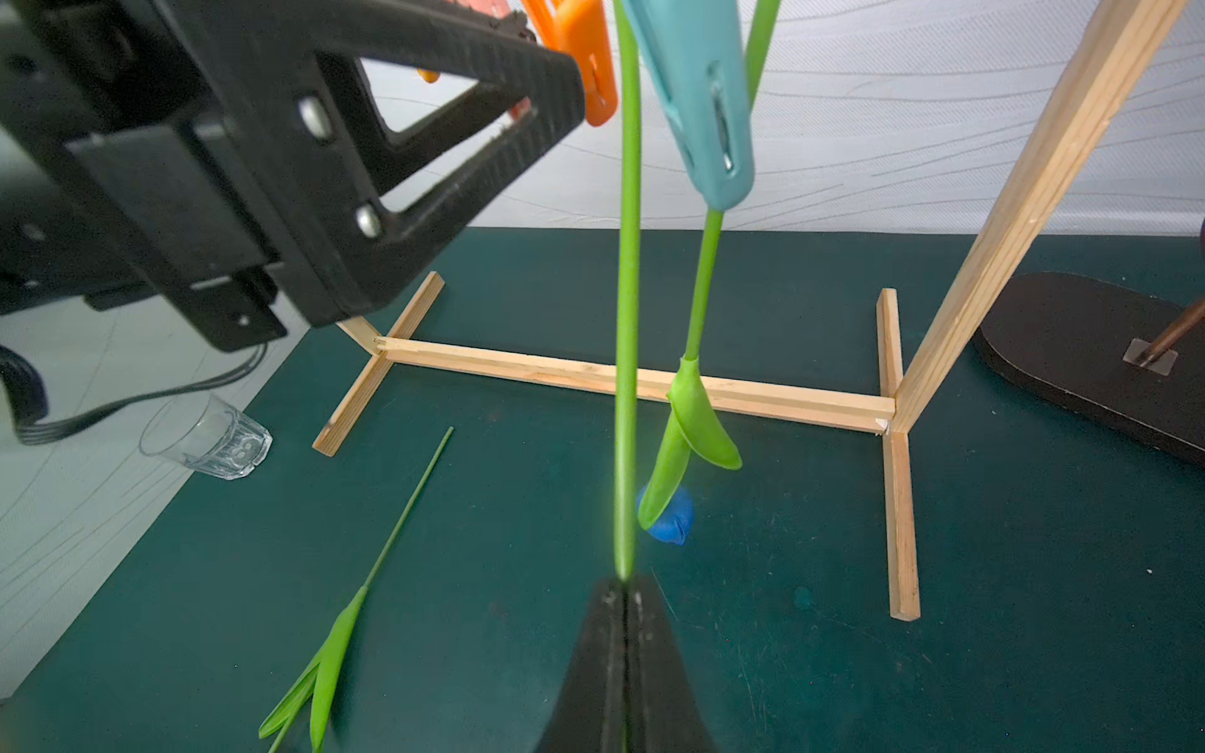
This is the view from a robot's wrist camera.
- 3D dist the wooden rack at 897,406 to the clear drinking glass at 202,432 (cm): 71.0
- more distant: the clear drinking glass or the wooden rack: clear drinking glass
